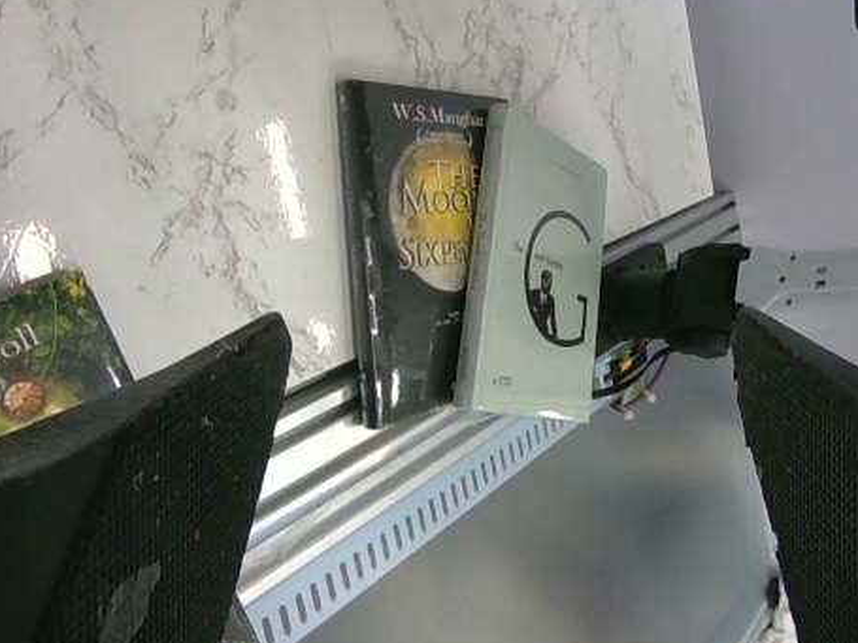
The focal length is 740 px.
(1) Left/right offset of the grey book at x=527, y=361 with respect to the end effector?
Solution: 1.2 centimetres right.
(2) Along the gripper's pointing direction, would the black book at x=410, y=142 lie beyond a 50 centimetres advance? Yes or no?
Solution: No.
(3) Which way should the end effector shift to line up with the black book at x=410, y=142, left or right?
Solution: Left.
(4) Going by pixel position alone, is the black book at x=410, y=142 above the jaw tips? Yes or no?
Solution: Yes.
